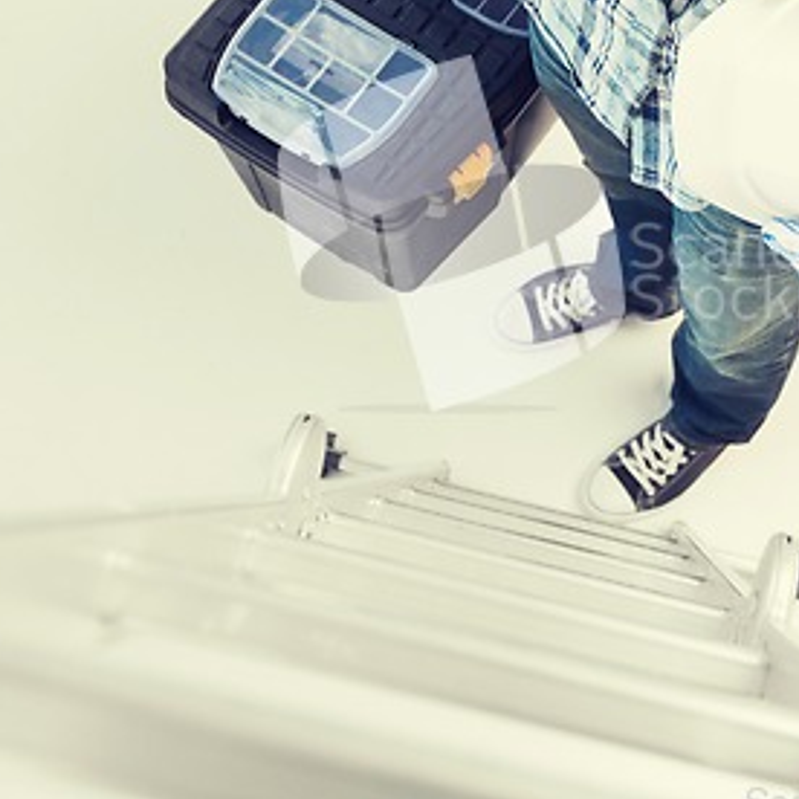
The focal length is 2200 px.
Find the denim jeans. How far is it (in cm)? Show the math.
Location: (693, 276)
Edge pixels: (534, 33), (771, 409)
Apparent span = sqrt((771 - 534)**2 + (409 - 33)**2) = 444 px
Real span ~ 41.2 cm
Depth = focal length * real span / apparent span = 2200 * 41.2 / 444 = 204.1 cm
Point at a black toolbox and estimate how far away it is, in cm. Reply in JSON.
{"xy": [409, 7], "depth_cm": 203.5}
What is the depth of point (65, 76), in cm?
246.0
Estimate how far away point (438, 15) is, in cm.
203.2
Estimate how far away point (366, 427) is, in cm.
233.1
